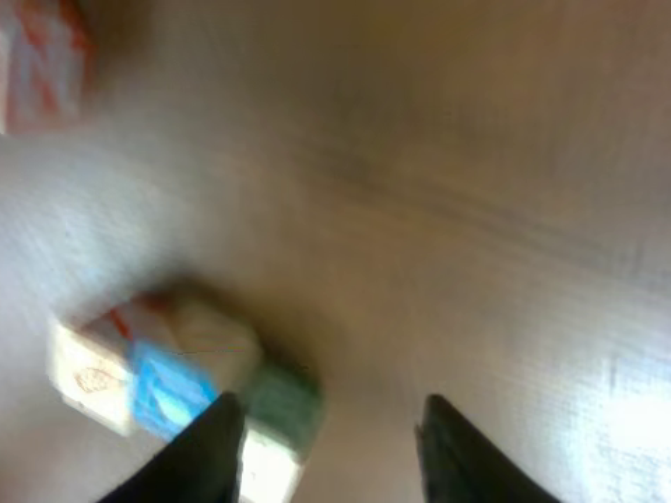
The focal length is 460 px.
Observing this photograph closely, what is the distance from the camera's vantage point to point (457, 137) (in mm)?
122

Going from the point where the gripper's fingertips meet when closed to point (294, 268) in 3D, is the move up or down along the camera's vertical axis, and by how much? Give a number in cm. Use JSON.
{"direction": "up", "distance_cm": 2.9}

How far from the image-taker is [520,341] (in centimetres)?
13.7

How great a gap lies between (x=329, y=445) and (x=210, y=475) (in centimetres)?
11.3

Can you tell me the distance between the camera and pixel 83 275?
177mm

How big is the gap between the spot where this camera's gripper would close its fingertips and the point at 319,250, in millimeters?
60

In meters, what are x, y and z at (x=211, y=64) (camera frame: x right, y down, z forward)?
(-0.037, -0.055, 0.133)

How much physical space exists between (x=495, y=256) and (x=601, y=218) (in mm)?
28

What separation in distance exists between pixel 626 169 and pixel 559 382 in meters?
0.065

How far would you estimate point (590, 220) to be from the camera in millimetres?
120

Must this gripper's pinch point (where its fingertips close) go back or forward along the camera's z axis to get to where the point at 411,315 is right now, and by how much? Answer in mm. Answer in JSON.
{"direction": "forward", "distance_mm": 49}

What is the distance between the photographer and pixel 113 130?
0.150m

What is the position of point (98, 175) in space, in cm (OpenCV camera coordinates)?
(-8.3, -2.7, 15.7)

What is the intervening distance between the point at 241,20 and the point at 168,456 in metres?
0.112

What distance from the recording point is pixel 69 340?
0.150 meters

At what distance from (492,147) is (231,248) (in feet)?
0.287

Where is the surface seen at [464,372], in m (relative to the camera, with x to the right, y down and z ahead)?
(0.041, 0.039, 0.146)

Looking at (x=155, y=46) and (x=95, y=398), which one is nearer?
(x=155, y=46)

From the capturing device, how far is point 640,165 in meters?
0.112

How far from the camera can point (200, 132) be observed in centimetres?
14.1

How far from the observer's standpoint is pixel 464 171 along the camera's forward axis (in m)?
0.124

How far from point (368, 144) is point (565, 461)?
0.120 meters

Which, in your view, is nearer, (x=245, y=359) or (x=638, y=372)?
(x=638, y=372)

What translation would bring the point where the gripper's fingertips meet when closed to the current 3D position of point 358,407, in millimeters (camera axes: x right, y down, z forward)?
(10, 21, 67)

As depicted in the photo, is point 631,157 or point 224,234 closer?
point 631,157

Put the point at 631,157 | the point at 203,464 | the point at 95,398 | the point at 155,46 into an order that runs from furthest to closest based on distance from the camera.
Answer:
1. the point at 95,398
2. the point at 155,46
3. the point at 631,157
4. the point at 203,464

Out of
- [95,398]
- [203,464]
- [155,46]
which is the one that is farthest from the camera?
[95,398]
